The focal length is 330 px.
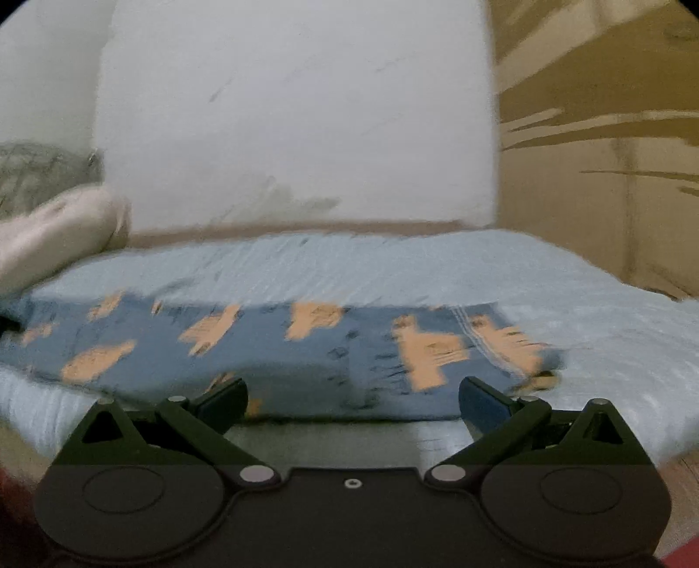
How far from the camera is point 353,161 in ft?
4.420

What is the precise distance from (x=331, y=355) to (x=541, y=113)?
101.7 cm

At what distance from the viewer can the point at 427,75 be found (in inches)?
46.08

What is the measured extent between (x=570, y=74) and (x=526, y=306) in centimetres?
75.1

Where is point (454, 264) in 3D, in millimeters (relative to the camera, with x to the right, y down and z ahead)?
(144, -53, 459)

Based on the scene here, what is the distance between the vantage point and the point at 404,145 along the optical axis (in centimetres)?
129.8

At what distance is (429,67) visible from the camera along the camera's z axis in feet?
3.786

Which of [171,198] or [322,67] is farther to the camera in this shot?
[171,198]

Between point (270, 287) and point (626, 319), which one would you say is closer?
point (626, 319)

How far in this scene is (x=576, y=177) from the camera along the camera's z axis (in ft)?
2.116

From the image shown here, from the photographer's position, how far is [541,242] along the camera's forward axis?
0.554 metres

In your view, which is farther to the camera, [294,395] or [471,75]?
[471,75]

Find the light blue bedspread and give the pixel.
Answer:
[393, 266]

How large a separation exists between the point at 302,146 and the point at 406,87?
21.38 inches

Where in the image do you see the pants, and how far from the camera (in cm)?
(271, 350), 22.5 cm

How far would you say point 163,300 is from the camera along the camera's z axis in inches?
13.98

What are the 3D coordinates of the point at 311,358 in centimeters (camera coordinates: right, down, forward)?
(-2.9, 3.8, 21.1)

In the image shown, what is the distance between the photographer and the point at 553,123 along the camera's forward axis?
710 mm

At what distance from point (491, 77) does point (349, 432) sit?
5.183 ft
